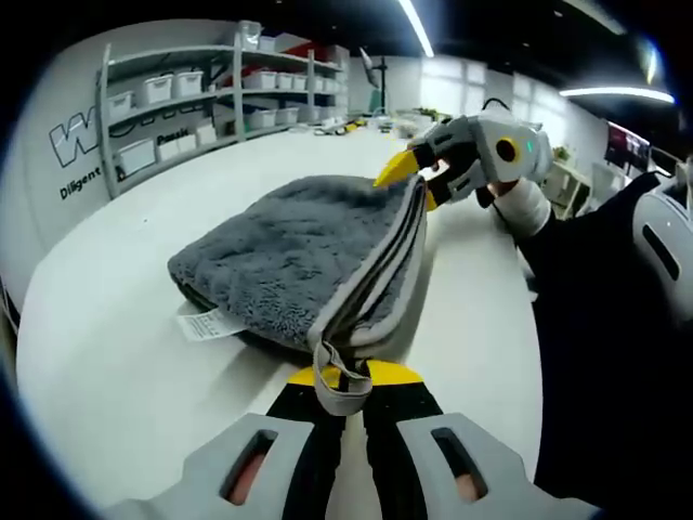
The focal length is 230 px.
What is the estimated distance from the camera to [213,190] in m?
0.419

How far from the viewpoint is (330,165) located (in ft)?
1.765

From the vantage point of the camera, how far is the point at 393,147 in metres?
0.788

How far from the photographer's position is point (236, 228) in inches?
7.17

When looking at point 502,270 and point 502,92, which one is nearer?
point 502,270

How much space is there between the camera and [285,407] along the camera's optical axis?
0.220ft

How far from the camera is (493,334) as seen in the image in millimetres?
150

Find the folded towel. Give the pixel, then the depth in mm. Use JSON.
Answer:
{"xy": [304, 255], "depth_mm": 161}

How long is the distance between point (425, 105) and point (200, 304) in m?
6.020

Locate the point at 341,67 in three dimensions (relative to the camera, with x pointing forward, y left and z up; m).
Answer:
(3.511, 0.187, 3.946)

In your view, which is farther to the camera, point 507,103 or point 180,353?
point 507,103

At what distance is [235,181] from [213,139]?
236.4 cm

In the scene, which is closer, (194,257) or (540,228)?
(194,257)

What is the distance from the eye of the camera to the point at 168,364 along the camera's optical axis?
0.120 m

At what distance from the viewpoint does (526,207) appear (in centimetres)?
24.9

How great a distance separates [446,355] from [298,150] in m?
0.786

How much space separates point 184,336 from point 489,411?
231mm

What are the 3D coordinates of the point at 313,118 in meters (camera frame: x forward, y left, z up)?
(3.280, 0.620, 2.342)
